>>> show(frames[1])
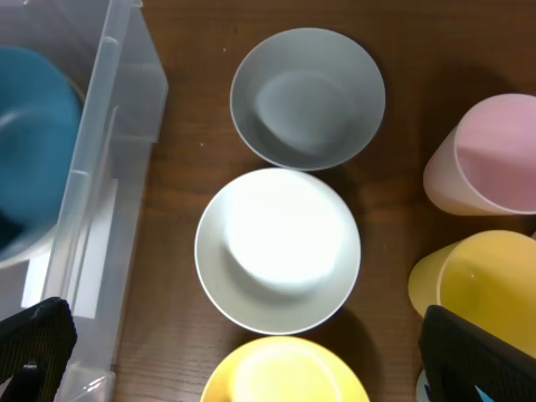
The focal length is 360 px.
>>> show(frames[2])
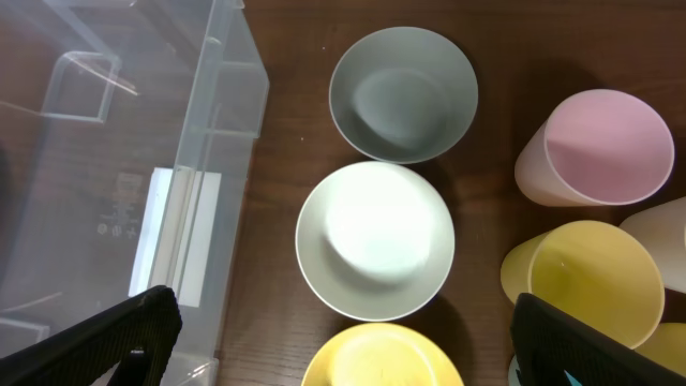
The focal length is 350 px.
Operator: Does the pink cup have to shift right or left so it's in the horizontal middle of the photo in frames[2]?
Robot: Left
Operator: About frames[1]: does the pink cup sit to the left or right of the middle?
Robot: Right
